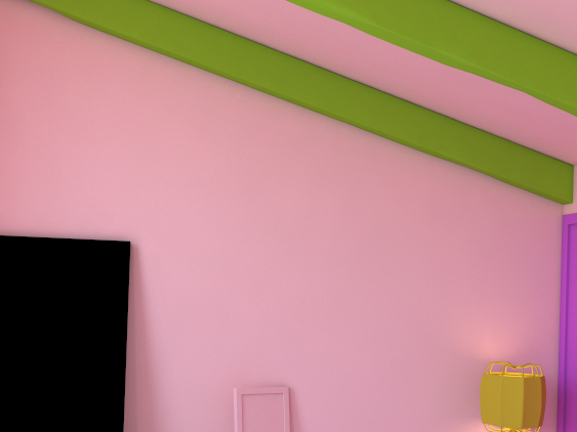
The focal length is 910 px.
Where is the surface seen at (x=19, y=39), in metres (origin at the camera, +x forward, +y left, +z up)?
(5.93, 1.70, 1.12)

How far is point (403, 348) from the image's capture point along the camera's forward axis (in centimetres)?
636

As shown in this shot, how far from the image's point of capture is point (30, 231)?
5842 millimetres

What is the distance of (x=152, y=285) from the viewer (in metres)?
5.99

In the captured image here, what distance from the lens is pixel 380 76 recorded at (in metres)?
6.04

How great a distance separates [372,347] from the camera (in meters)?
6.30

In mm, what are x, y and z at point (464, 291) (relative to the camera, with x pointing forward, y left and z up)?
(6499, -1275, -544)

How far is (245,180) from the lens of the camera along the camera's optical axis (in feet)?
20.3

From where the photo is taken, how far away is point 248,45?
613 cm

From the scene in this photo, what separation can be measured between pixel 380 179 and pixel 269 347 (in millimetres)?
1419

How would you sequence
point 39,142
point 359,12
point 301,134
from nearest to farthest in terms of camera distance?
point 359,12, point 39,142, point 301,134

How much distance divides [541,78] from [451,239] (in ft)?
6.66

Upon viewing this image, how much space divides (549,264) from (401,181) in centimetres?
131

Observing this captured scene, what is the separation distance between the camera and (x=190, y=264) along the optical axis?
606 cm

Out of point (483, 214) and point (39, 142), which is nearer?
point (39, 142)

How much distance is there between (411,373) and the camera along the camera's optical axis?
6.36m

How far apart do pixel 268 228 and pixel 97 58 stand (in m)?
1.56

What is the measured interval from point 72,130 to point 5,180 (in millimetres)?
522

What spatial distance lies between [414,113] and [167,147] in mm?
1726

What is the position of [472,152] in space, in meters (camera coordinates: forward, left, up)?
(6.45, -1.32, 0.46)

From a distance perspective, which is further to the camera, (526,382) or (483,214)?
(483,214)

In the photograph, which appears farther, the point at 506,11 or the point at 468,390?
the point at 468,390

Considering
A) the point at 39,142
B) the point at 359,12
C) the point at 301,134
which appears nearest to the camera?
the point at 359,12
